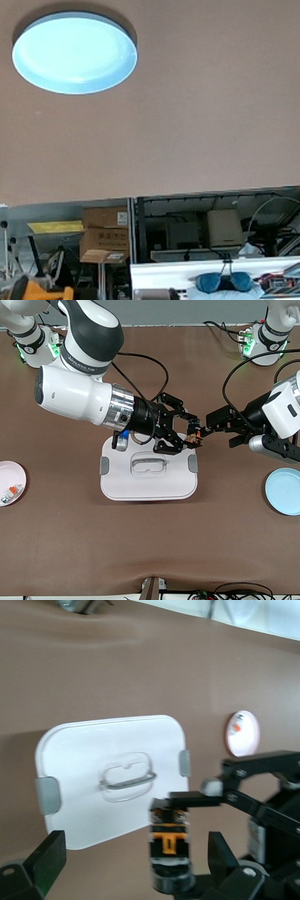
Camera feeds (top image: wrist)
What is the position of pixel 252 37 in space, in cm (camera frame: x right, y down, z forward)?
(15.1, -16.7, 72.9)

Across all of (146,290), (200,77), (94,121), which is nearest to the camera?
(146,290)

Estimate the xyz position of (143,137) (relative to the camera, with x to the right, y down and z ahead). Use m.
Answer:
(-0.015, -0.025, 0.998)

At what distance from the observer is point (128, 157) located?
1.082 m

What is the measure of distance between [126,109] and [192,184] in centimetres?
43.8

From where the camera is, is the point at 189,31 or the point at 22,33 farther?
the point at 189,31

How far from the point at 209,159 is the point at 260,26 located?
0.461 meters

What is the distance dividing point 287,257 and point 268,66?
164.5cm

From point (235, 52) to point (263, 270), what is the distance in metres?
1.779

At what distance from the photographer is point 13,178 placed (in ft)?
3.730

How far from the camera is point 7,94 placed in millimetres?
811

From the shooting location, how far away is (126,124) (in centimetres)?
94.3

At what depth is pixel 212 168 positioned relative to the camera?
1.168m

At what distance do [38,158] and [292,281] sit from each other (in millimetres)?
1812

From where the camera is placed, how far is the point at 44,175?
45.00 inches

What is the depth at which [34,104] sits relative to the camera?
848 millimetres

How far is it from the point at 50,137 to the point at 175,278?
162.5 cm

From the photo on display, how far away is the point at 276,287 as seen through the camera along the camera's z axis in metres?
2.463

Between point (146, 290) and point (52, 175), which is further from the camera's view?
point (52, 175)

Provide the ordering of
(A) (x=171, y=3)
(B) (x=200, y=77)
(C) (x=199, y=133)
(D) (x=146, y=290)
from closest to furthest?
(D) (x=146, y=290)
(A) (x=171, y=3)
(B) (x=200, y=77)
(C) (x=199, y=133)

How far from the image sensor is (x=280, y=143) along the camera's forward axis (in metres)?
1.072

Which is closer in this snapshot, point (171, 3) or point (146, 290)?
point (146, 290)

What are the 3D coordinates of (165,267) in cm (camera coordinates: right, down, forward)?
(7.4, 57.0, 229.1)
